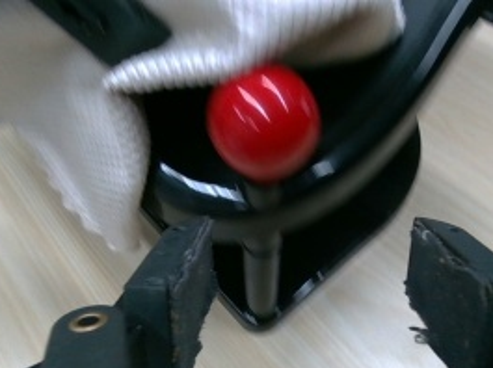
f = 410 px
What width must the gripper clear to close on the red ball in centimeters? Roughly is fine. 3 centimeters.
